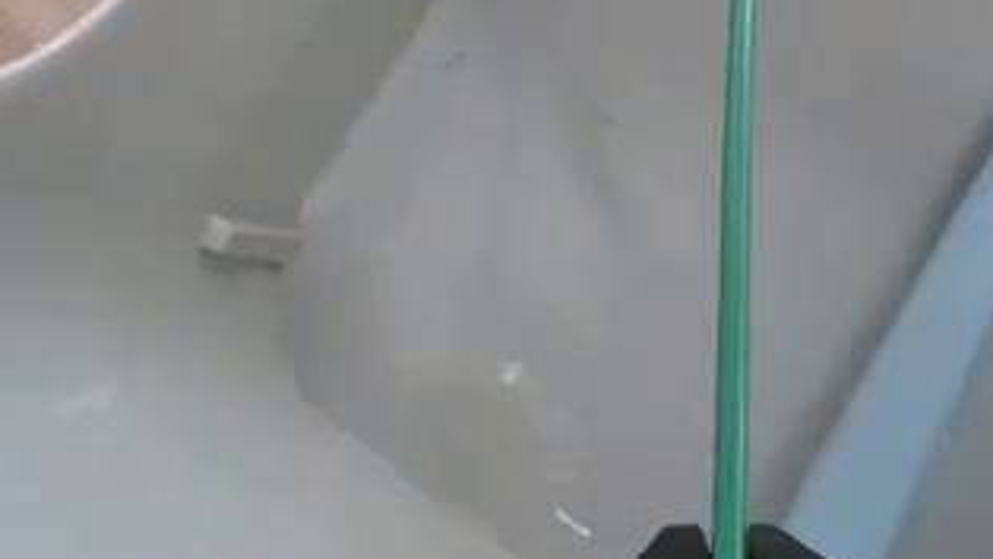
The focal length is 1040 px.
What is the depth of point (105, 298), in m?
0.12
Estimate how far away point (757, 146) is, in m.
0.15
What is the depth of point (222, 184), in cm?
13.7
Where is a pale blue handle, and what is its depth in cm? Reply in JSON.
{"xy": [871, 475], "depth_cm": 14.3}
